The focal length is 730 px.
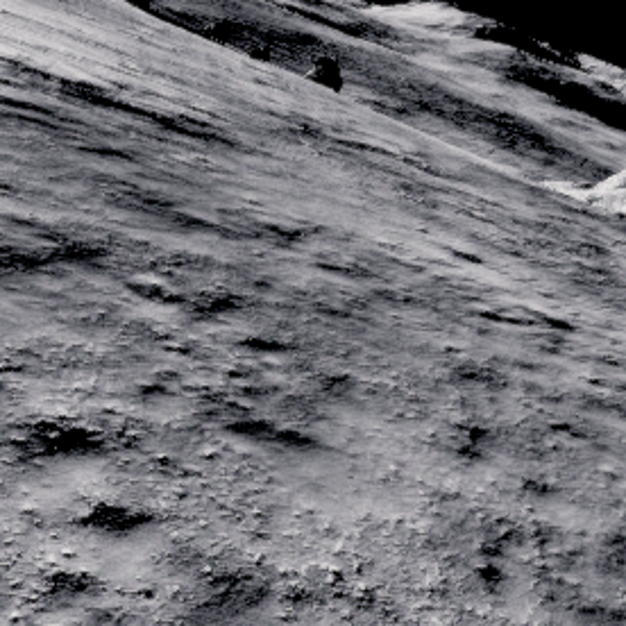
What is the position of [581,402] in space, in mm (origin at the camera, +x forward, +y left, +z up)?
(13310, -4727, -1481)

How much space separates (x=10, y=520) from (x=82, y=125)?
11.5 metres

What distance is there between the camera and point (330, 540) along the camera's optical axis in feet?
24.6

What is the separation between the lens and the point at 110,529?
6.46m

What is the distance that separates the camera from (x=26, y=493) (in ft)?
21.0

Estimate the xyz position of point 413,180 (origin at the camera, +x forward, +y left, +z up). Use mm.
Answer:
(24374, -3415, 4614)

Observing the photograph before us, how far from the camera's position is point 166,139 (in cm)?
1732

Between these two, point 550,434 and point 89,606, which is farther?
point 550,434

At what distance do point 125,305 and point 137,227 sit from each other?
2704mm

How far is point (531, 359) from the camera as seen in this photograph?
46.5ft

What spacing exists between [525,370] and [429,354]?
2.21 meters

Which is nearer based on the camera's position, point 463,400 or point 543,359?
point 463,400

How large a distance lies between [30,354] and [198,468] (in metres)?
2.27

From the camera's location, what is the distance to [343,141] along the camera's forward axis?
25.6 metres

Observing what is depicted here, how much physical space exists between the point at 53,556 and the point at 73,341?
312cm

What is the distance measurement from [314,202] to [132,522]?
11958 mm

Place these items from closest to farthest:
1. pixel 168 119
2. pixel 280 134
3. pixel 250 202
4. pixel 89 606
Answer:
pixel 89 606
pixel 250 202
pixel 168 119
pixel 280 134

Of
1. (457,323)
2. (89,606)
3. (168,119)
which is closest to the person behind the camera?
(89,606)

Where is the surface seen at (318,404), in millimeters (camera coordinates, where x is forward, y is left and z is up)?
(9600, -62, -1118)

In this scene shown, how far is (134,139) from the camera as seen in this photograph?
1629 cm

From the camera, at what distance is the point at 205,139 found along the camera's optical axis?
18732mm

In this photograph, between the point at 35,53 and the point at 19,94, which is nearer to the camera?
the point at 19,94

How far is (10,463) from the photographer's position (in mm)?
6596
